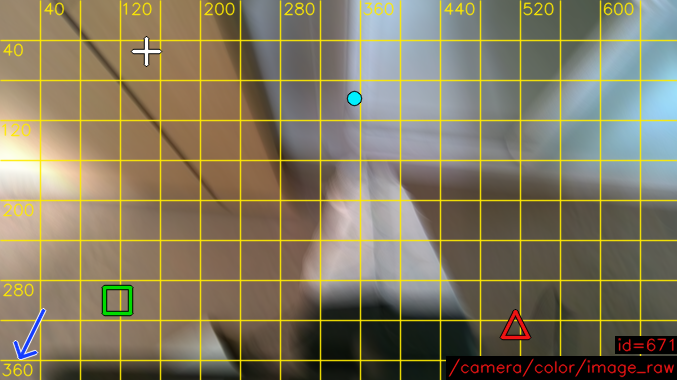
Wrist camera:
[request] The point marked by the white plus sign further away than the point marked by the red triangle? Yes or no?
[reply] no
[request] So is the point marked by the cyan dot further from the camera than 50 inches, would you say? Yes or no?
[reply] no
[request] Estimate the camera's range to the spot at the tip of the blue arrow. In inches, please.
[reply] Maybe 24.6 inches.
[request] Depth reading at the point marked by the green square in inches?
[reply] Close to 26.5 inches.
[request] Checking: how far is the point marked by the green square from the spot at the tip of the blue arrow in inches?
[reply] That's roughly 6.9 inches.
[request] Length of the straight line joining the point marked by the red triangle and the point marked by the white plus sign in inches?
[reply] About 29.0 inches.
